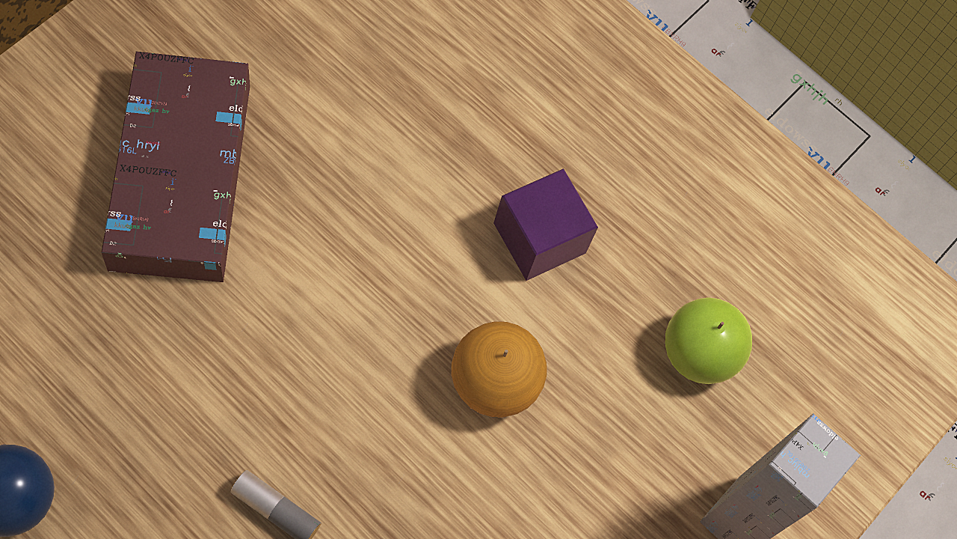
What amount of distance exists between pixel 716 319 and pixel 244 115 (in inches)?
16.66

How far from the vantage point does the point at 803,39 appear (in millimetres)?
2316

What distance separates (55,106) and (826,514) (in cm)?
71.4

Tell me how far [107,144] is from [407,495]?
385 millimetres

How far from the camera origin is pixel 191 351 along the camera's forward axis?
3.726 ft

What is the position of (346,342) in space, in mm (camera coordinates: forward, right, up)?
(1153, -106, -58)

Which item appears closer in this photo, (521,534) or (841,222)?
(521,534)

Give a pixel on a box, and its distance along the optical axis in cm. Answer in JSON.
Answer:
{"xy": [177, 168], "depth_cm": 114.8}

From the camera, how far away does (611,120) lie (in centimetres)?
125.5

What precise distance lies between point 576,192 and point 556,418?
18.2 cm

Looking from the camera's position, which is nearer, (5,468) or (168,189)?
(5,468)

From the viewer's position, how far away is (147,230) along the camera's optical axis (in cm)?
112.5

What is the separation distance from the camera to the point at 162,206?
113.4 cm

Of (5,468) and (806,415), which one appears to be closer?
(5,468)

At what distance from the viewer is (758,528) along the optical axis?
1051 mm

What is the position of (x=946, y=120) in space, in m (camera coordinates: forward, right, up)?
(2.203, 0.717, 0.227)

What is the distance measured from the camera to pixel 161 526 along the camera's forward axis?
1.082 meters

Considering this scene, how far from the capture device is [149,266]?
1.136 meters

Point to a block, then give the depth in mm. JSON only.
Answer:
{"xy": [544, 224], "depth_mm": 1147}
